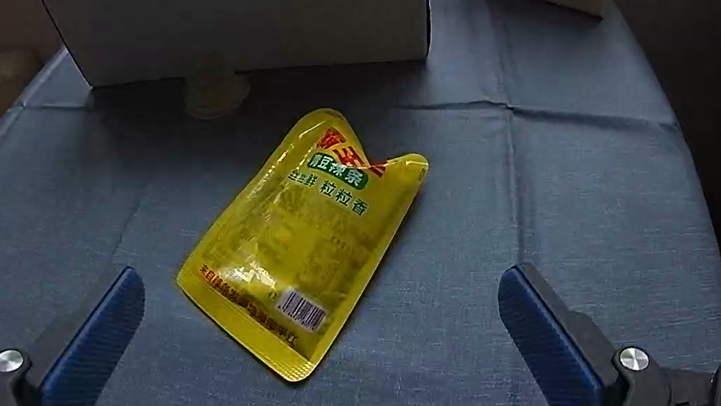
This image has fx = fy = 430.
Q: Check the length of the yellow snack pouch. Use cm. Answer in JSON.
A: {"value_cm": 11.3}
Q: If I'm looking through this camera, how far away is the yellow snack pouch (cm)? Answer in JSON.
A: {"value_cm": 18.7}
